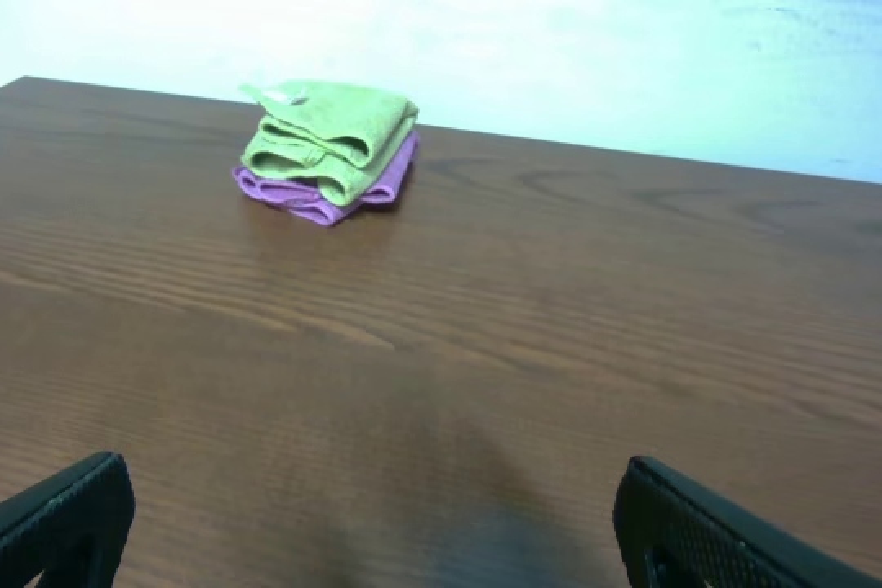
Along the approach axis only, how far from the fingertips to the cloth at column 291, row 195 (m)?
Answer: 0.349 m in the pointing direction.
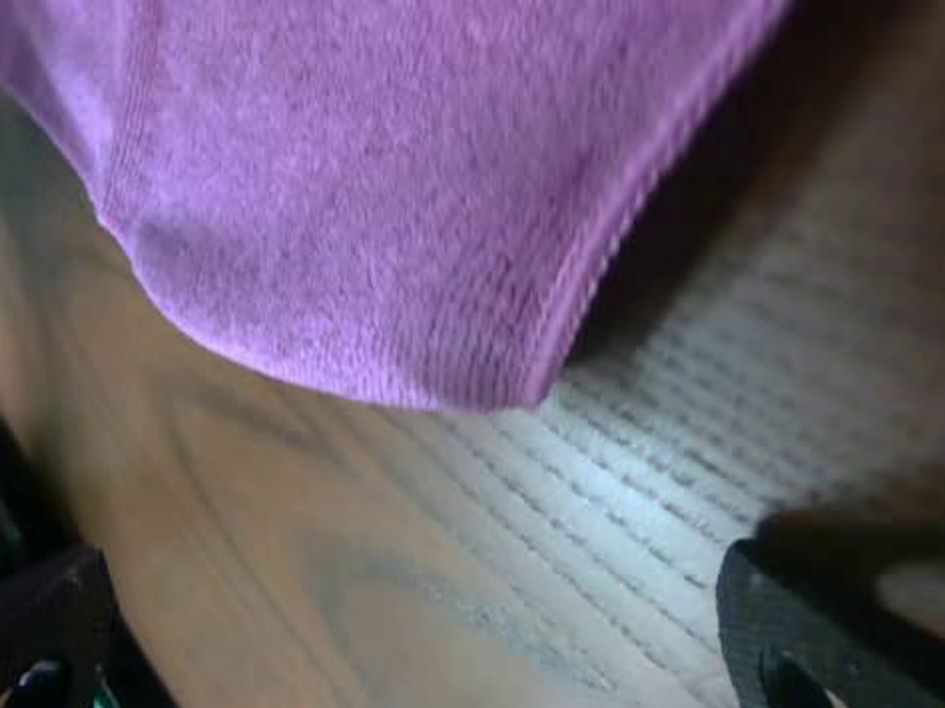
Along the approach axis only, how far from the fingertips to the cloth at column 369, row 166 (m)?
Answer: 0.061 m in the pointing direction.
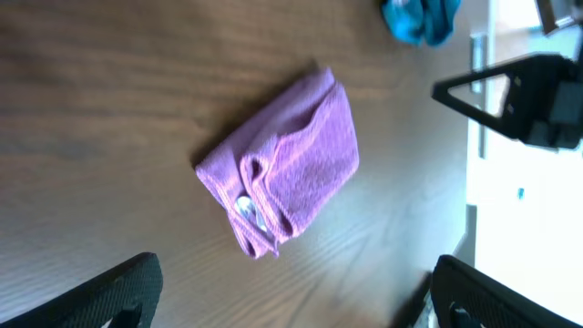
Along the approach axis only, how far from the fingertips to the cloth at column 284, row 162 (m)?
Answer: 0.132 m in the pointing direction.
